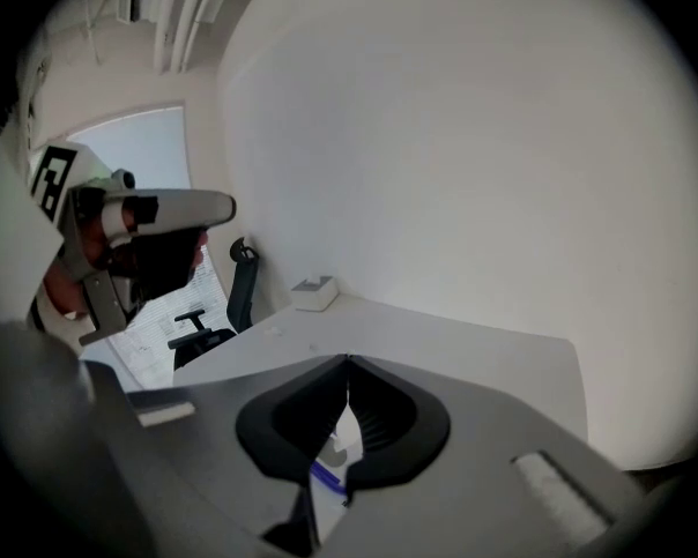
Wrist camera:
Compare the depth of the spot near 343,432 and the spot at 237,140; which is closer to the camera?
The spot near 343,432 is closer.
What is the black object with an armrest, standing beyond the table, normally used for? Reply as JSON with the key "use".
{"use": "sitting on"}
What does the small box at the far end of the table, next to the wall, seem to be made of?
It seems to be made of cardboard.
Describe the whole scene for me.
A gripper with black fingers reaches over a pale table against a plain white wall, with a blue-purple item partly visible through the gap between the fingers. A small white box sits at the table's far end, with a black office chair beyond it. On the left, a hand is holding another device with a black-and-white square marker on it.
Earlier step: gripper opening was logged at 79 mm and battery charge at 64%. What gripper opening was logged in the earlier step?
79 mm
